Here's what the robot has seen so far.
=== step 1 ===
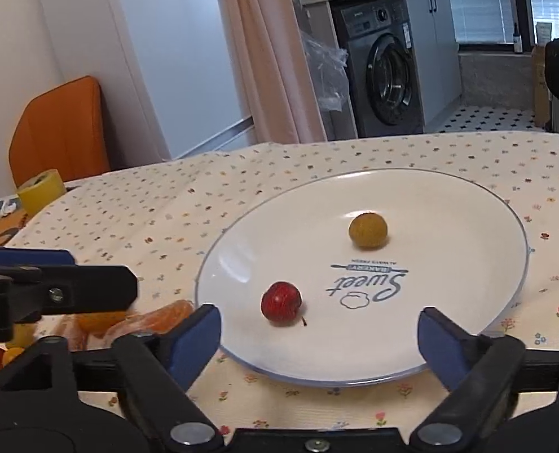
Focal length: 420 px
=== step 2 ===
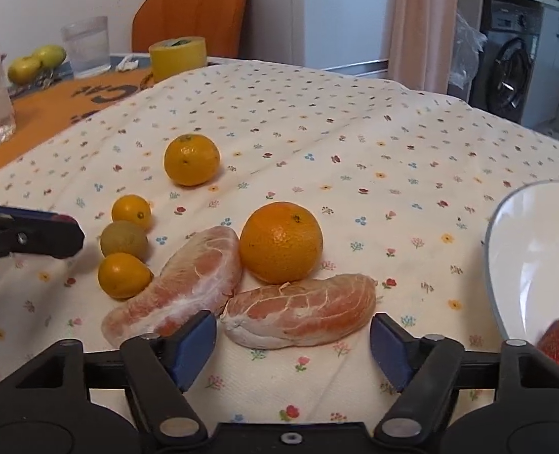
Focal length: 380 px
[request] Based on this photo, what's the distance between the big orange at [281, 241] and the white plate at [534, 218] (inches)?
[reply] Around 5.9 inches, point to point.
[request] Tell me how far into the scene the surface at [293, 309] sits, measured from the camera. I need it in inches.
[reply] Its depth is about 6.3 inches.
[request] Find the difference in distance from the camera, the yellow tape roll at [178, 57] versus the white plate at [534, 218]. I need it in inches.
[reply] 10.6 inches, approximately.
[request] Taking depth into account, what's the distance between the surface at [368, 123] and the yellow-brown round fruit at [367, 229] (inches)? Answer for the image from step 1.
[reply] ~61.0 inches
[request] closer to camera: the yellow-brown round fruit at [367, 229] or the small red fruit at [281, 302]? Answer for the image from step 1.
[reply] The nearer one is the small red fruit.
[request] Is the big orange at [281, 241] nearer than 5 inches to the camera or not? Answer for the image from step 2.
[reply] No
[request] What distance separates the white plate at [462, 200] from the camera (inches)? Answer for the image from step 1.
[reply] The camera is 11.0 inches from the white plate at [462, 200].
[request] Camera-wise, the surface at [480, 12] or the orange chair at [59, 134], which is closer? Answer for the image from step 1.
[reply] The orange chair at [59, 134].
